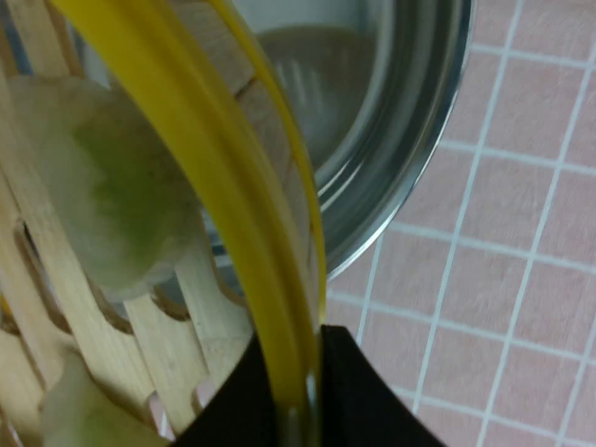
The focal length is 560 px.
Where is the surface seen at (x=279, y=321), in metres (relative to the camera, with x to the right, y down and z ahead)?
(-0.003, 0.014, 0.077)

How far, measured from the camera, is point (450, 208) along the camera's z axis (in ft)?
0.961

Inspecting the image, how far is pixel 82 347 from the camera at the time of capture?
125mm

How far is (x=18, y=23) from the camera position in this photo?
0.319 feet

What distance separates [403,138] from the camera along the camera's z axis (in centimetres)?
24.9

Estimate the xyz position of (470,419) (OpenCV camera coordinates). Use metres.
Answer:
(0.098, 0.111, 0.319)

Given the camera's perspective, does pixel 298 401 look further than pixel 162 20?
Yes

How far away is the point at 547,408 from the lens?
12.06 inches

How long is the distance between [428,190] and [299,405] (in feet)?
0.737

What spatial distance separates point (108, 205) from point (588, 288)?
0.260 m

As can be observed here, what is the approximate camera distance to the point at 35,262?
120 millimetres

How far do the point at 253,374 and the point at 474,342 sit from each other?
9.58 inches

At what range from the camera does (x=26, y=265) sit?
12.0 cm

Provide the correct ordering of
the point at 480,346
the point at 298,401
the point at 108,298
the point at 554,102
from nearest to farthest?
the point at 298,401 < the point at 108,298 < the point at 554,102 < the point at 480,346

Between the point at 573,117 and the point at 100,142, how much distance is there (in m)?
0.238

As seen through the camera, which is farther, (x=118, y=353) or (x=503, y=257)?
(x=503, y=257)

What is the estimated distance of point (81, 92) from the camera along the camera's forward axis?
3.89 inches

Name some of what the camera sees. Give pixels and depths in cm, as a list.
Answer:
- pot (403, 124): 25.1 cm
